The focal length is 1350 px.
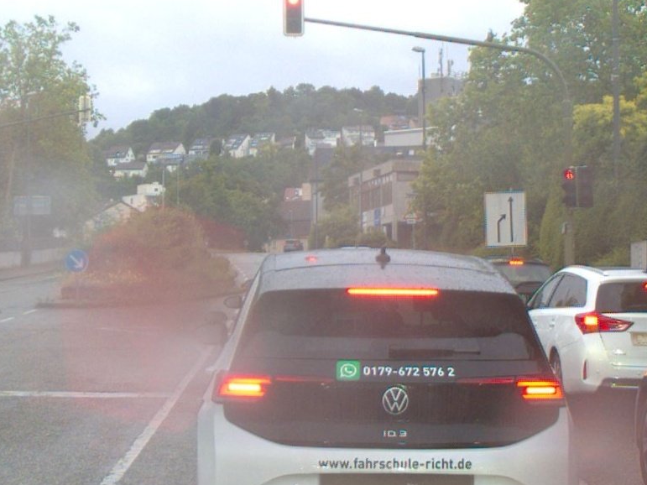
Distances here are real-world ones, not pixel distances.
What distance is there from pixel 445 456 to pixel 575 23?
1919 inches

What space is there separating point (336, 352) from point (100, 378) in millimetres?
11619

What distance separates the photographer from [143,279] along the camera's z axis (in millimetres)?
36400

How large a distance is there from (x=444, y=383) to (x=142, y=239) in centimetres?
3216

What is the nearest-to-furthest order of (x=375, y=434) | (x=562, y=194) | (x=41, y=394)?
(x=375, y=434) → (x=41, y=394) → (x=562, y=194)

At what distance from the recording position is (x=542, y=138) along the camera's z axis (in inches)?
1775

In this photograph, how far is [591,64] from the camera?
53.2 metres

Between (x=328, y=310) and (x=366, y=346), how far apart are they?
0.22 meters

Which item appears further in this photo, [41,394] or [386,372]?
[41,394]

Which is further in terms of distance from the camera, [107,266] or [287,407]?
[107,266]

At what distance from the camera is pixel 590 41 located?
54.8 metres

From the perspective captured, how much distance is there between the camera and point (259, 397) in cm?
586

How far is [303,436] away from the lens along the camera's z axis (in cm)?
586

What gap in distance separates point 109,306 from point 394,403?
98.0 feet

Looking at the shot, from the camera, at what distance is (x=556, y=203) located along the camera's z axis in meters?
35.7

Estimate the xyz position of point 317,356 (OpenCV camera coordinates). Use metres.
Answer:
(-0.02, 0.46, 5.73)

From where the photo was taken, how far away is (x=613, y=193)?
31988 millimetres

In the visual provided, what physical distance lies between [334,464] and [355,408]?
241 millimetres

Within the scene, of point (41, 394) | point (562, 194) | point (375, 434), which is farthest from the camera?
point (562, 194)

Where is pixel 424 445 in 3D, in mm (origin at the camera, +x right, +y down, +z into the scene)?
(427, 819, 5732)

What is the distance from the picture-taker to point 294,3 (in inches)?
1153

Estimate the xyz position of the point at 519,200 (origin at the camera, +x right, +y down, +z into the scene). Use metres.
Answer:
(5.94, -1.20, 41.06)

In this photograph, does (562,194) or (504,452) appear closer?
(504,452)
